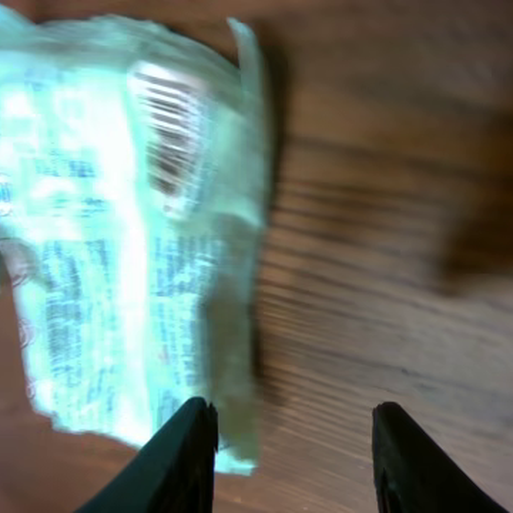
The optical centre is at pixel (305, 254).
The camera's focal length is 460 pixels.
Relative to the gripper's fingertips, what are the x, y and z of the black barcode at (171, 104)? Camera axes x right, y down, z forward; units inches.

-1.0, -2.5, -0.2

